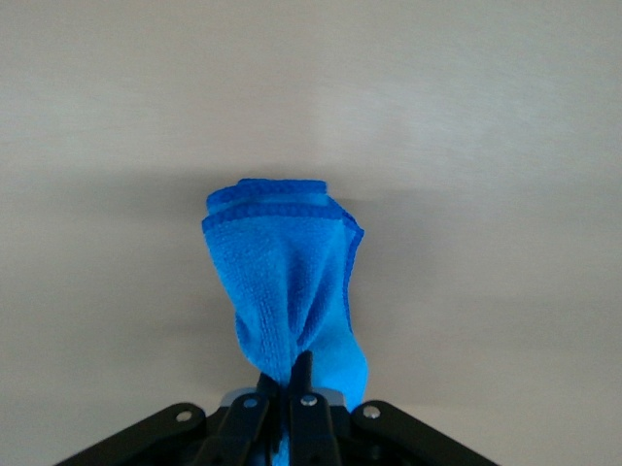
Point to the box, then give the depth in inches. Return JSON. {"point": null, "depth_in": null}
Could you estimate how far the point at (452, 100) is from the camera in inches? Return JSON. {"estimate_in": 8.8}
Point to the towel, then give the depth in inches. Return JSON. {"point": [283, 281], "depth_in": 5.9}
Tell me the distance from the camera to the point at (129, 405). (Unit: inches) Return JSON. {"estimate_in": 11.2}
